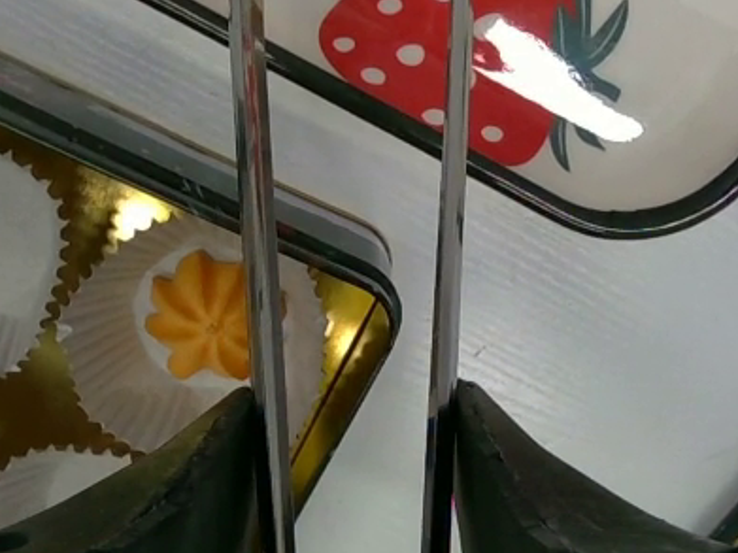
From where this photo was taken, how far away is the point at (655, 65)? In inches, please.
That's 8 inches.
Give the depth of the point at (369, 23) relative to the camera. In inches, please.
Its depth is about 8 inches.
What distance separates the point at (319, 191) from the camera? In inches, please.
Close to 9 inches.
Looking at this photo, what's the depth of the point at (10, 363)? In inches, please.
The depth is 8 inches.
